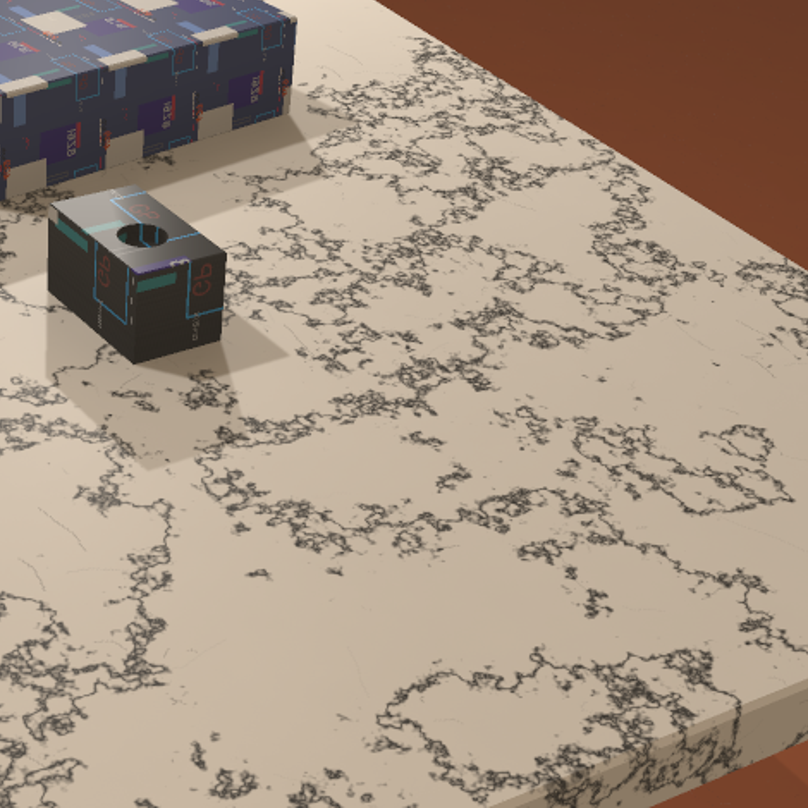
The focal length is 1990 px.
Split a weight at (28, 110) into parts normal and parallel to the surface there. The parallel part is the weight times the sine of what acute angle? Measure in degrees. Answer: 90 deg
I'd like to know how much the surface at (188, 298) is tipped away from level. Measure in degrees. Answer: 90 deg
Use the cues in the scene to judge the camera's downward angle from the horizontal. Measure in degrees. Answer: 31 deg
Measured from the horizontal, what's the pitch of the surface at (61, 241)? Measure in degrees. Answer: 90 deg
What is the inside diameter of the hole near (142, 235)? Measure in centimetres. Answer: 2 centimetres
